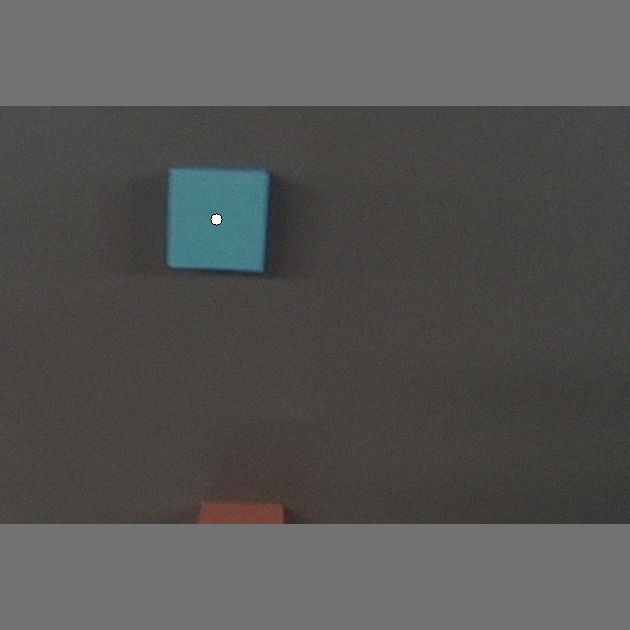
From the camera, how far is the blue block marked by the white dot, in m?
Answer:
The estimated depth of the blue block marked by the white dot from the camera is 0.540 m.
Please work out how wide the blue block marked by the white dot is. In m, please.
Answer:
A gripper closing on the blue block marked by the white dot needs an opening of about 0.066 m.
